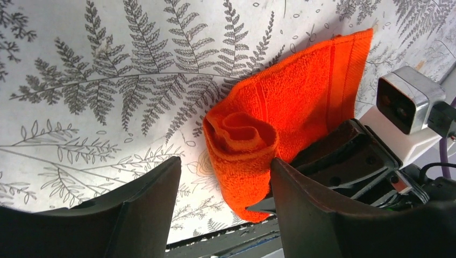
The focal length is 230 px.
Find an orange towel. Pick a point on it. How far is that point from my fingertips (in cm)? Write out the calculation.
Where the fingertips would meet: at (224, 161), depth ≈ 14.9 cm
Orange towel: at (280, 110), depth ≈ 19.0 cm
Forward = object depth - fingertip depth = 19.0 - 14.9 = 4.1 cm
Right of the fingertips ≈ 4.5 cm
Down from the fingertips ≈ -3.7 cm
Distance = √(forward² + right² + down²) = √(4.1² + 4.5² + (-3.7)²) = 7.1 cm
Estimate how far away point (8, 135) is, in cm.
10.7
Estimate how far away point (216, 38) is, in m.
0.137
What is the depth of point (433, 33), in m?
0.296
